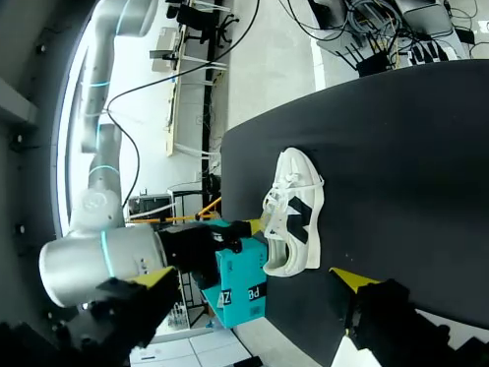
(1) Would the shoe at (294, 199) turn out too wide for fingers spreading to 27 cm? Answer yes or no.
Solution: no
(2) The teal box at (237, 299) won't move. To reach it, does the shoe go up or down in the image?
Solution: down
